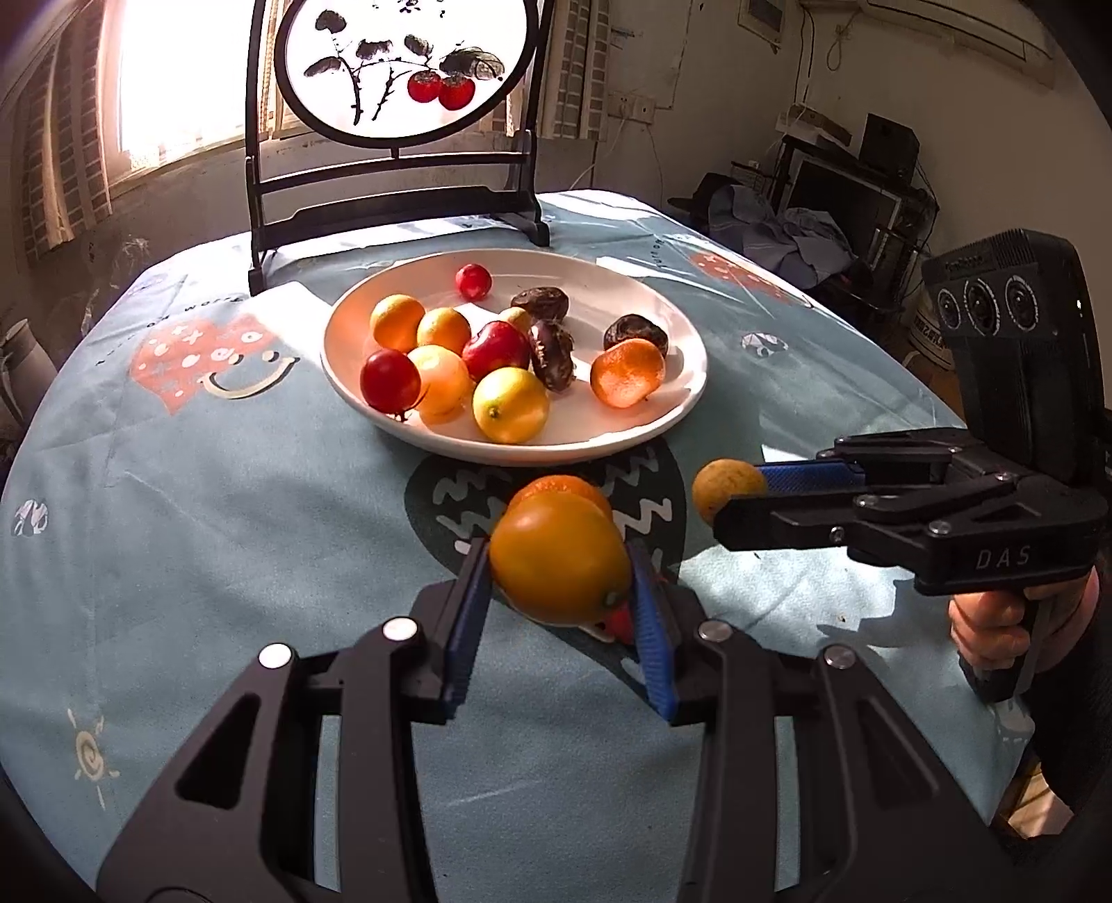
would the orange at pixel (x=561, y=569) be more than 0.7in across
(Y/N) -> Y
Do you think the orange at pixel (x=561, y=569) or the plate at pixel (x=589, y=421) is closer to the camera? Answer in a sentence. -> That would be the orange.
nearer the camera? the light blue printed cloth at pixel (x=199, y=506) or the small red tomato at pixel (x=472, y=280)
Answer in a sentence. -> It's the light blue printed cloth.
